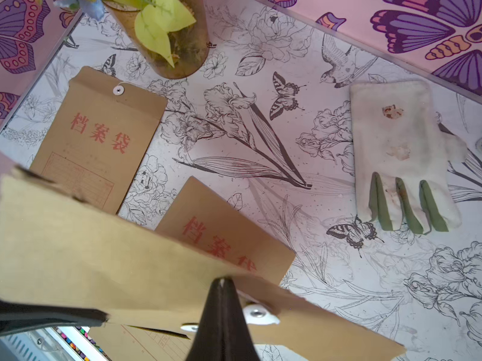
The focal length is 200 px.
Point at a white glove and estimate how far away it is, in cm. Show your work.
Location: (404, 151)
Edge pixels: (406, 81), (413, 232)
Size in the image = √((413 − 406)² + (232 − 81)²) = 151 px
Real size ≈ 25.3 cm
Distance = focal length × real size ÷ size in the image = 200 × 25.3 ÷ 151 = 33.5 cm
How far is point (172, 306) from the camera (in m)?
0.10
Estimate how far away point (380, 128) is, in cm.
37.0
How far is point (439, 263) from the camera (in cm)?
33.5
